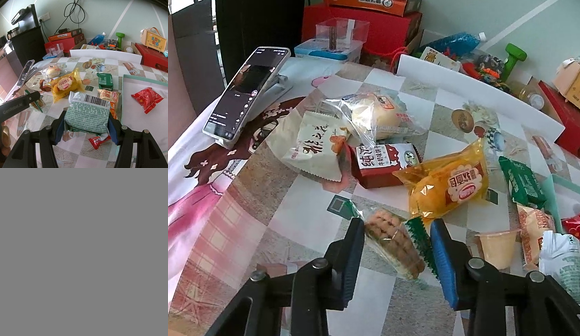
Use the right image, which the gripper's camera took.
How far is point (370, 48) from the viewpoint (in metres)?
0.476

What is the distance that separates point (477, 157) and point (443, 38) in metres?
0.518

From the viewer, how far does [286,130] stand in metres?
0.220

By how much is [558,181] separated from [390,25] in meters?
0.485

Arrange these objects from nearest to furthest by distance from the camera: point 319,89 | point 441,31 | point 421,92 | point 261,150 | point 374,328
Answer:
point 374,328 → point 261,150 → point 319,89 → point 421,92 → point 441,31

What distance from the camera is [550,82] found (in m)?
0.494

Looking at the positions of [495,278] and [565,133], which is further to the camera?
[565,133]

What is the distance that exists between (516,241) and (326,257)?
0.218m

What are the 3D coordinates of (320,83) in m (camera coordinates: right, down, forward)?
(-0.092, -0.141, 0.327)

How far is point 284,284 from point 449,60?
54.7cm

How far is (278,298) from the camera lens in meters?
0.068

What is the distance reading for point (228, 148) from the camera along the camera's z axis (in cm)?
22.2

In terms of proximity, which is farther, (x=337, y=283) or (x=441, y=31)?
(x=441, y=31)

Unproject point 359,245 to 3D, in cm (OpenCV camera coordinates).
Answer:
(-0.8, 4.0, 10.4)

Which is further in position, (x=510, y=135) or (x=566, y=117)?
(x=566, y=117)

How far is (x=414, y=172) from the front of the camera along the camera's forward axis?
0.186m

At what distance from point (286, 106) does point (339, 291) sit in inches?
10.73

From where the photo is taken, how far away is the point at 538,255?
0.150m

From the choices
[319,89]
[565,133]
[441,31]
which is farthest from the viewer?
[441,31]

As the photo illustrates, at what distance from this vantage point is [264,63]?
0.838 ft

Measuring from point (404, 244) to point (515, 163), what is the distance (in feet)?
0.710

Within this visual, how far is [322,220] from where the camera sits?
18.8cm

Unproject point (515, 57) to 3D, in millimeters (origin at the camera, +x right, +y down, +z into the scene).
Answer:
(420, -342, 470)
